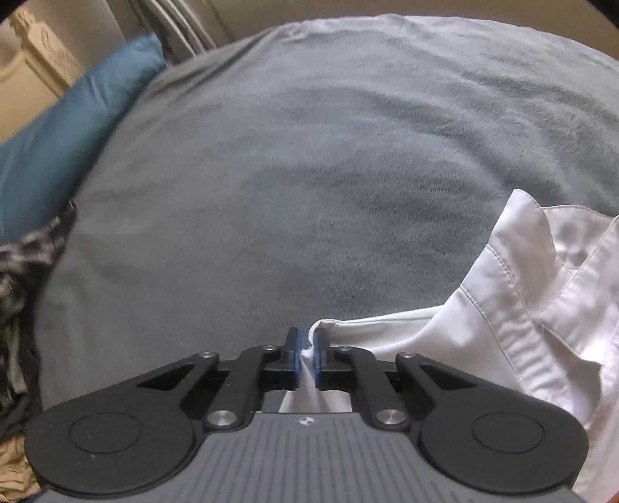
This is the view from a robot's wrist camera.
- I'm trying to figure out if the spot at (196, 187) or the spot at (526, 226) is closer to the camera. Which?
- The spot at (526, 226)
- Give an estimate of the distance between the spot at (498, 290) and the spot at (196, 187). Measure in cm.
- 25.7 cm
- Is the spot at (160, 197) more than 40 cm from where the picture was taken? Reply YES or NO.
- NO
- Compute the depth of the spot at (498, 290) in camera coordinates. Measure in cm.
- 12.2 cm
- Does the spot at (328, 315) lie beyond 40 cm of the camera? Reply YES or NO.
- NO
